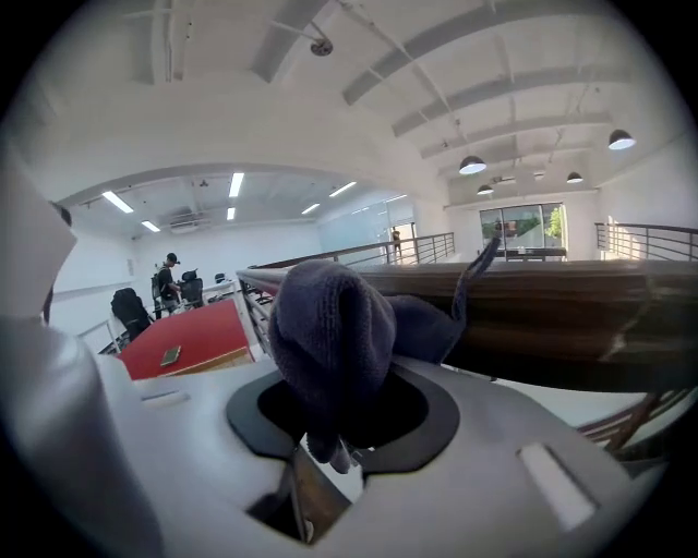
What's the camera depth reading for point (227, 244)? (in meters) Round it. Reply in plain English.
Answer: Roughly 5.4 metres from the viewpoint.
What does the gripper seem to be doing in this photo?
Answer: It seems to be using a dark cloth to wipe a brown railing.
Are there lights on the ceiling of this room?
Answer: Yes, there are.
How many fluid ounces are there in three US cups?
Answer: Three US cups hold 24 US fluid ounces.
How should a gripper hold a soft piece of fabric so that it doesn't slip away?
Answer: Pinch a thick fold of the fabric firmly between the fingers and lift it slowly.
Would you say the cloth near (328, 327) sits under 0.028 metres away from the camera?
Answer: no
Is point (202, 244) at less than 10 metres from the camera?
Answer: yes
